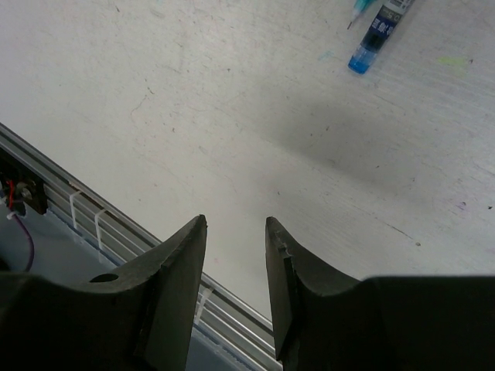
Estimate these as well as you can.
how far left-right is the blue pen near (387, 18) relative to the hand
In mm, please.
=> 66 mm to the right or so.
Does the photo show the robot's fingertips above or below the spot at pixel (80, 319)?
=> The robot's fingertips appear above the spot at pixel (80, 319) in the photo.
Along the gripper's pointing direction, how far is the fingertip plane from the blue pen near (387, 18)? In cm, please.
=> 6 cm in the pointing direction.
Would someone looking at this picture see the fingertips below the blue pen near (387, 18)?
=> Yes.
